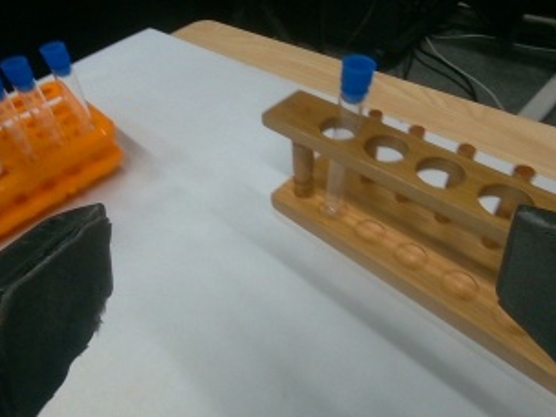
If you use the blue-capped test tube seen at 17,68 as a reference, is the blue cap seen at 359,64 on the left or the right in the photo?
right

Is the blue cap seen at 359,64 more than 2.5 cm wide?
no

